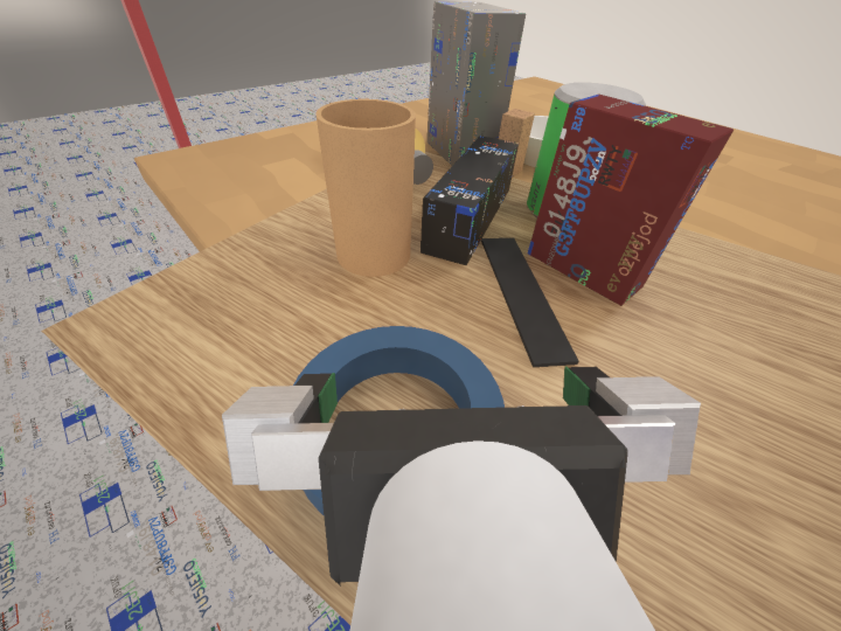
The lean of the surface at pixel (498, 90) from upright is 0 deg.
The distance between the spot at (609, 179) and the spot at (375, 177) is 16 cm.
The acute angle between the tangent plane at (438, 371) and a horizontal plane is 90 deg.
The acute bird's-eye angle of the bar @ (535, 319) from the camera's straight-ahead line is 9 deg.
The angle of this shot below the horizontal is 44 deg.
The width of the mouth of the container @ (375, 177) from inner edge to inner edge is 6 cm.
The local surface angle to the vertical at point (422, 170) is 0 deg.
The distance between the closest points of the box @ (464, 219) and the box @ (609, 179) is 4 cm.
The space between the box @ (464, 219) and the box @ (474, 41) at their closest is 3 cm.
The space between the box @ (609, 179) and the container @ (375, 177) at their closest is 10 cm.
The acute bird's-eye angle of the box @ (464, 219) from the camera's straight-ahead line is 21 deg.
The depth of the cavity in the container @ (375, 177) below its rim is 11 cm.
